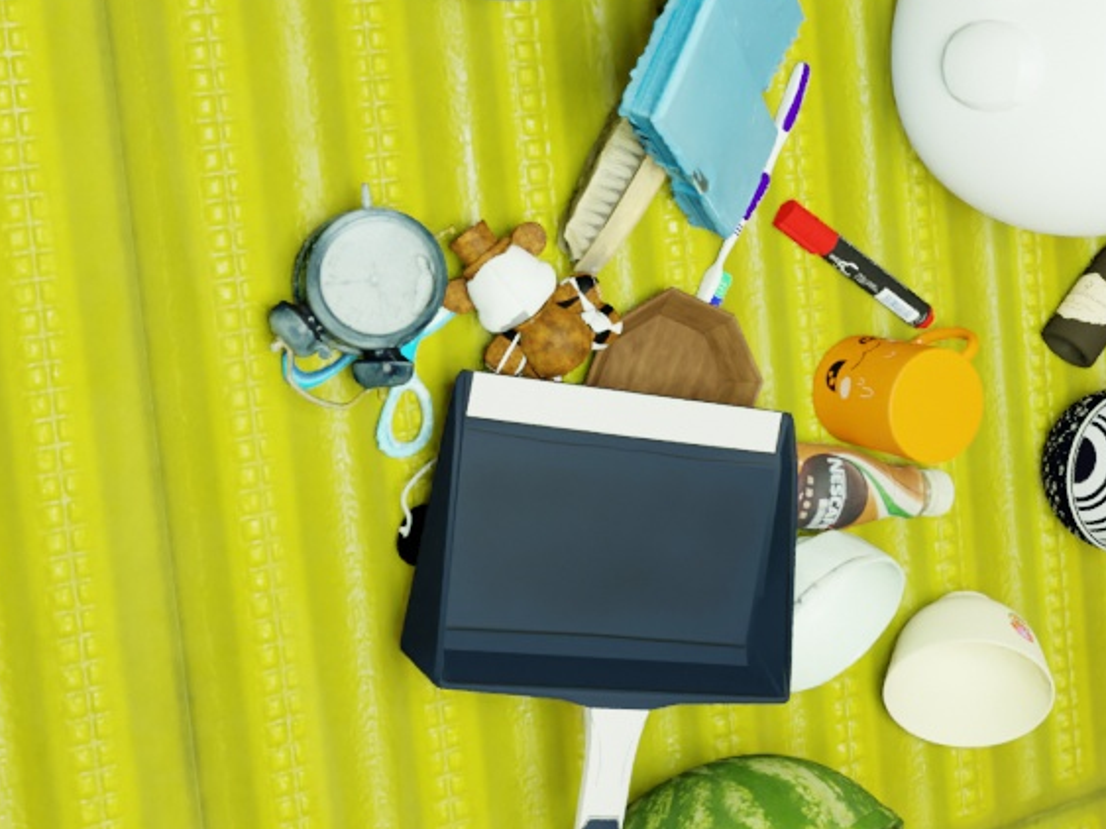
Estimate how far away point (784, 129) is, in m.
1.216
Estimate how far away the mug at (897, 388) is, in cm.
124.3
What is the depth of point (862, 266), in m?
1.252
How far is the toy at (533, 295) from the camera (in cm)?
111.0
